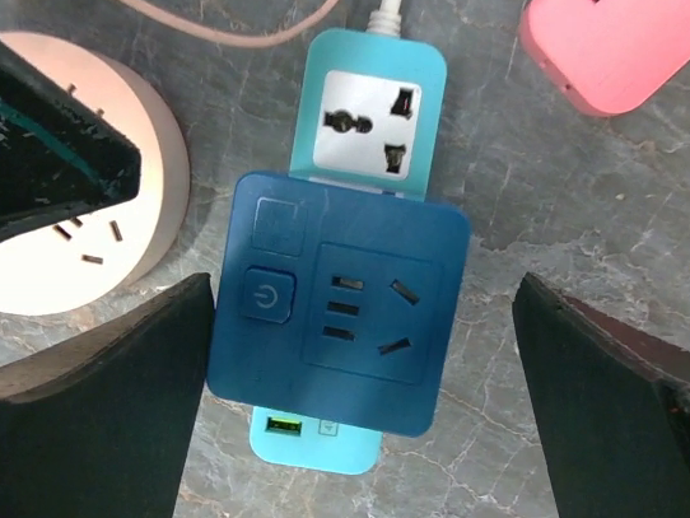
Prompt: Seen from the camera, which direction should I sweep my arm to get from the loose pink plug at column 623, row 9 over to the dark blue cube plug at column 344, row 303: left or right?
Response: Left.

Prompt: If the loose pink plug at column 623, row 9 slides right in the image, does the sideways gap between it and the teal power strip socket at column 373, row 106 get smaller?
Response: No.

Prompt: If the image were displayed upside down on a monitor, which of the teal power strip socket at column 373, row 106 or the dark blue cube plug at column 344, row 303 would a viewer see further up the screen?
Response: The dark blue cube plug.

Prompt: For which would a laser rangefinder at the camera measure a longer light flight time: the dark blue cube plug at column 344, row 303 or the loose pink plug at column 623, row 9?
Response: The loose pink plug.

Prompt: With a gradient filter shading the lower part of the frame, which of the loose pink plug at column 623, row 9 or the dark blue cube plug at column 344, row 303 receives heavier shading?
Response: The dark blue cube plug.

